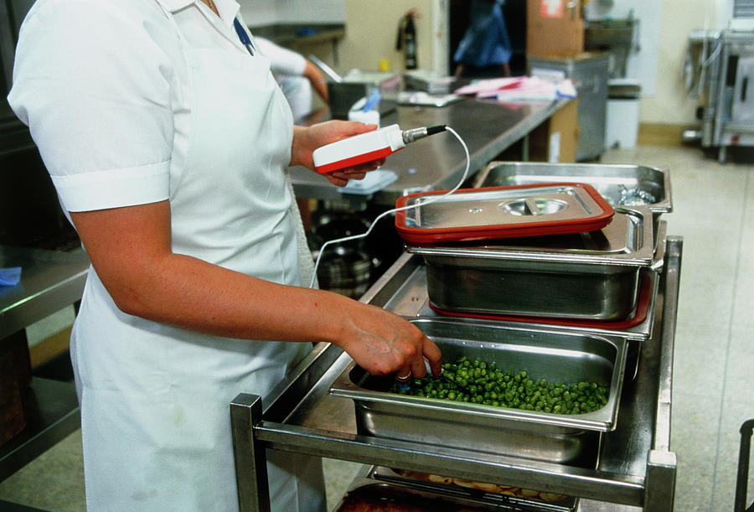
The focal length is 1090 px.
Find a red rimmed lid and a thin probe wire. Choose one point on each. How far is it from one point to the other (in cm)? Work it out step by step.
Red rimmed lid: at (501, 213), depth ≈ 141.7 cm
Thin probe wire: at (395, 209), depth ≈ 139.7 cm
Offset in the image plane ≈ 13.8 cm
Depth offset = 141.7 - 139.7 = 2.0 cm
Distance = sqrt(offset in the image plane^2 + depth offset^2) = sqrt(13.8^2 + 2.0^2) = 13.9 cm
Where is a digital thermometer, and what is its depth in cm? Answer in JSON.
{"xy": [367, 147], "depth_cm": 139.6}
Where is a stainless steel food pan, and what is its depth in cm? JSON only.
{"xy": [488, 418], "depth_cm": 118.9}
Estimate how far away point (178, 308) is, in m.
1.159
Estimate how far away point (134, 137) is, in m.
1.114
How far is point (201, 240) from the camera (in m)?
1.251
